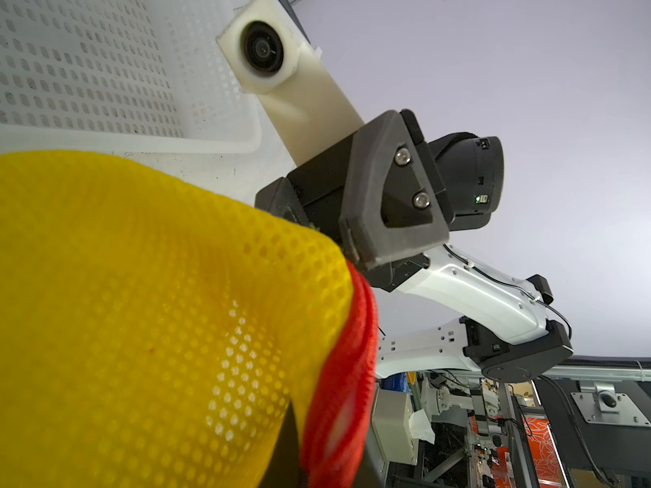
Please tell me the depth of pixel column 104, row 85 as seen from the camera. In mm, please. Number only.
314
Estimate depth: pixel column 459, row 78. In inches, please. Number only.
23
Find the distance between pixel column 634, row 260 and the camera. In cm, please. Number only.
58
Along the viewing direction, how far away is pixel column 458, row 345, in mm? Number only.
417
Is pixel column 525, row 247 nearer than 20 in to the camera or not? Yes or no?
no
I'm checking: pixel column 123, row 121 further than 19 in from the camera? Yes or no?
no
